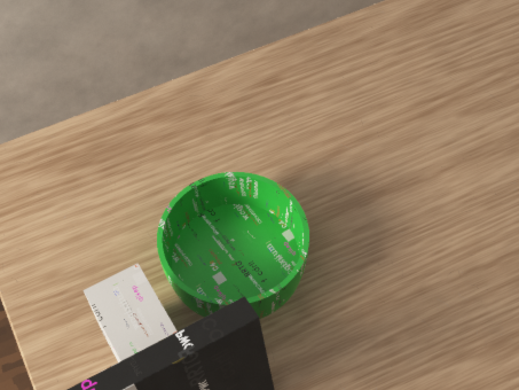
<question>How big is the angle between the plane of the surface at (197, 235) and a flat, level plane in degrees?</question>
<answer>Approx. 0°.</answer>
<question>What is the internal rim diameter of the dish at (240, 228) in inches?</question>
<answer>Approx. 5 inches.</answer>
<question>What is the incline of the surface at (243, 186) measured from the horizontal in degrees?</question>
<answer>Approx. 87°.</answer>
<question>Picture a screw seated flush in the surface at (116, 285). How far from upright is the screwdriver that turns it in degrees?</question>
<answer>Approx. 0°.</answer>
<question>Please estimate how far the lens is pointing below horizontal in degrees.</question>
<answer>Approx. 58°.</answer>
